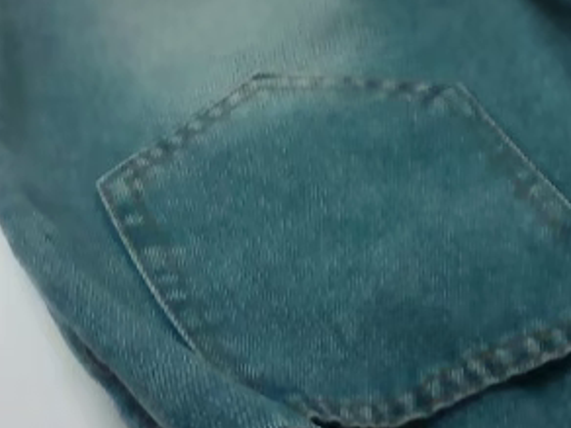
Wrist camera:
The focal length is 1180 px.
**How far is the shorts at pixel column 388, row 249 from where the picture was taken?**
13.2 inches.

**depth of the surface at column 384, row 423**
11.6 inches.

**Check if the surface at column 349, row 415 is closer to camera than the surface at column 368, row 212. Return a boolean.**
True

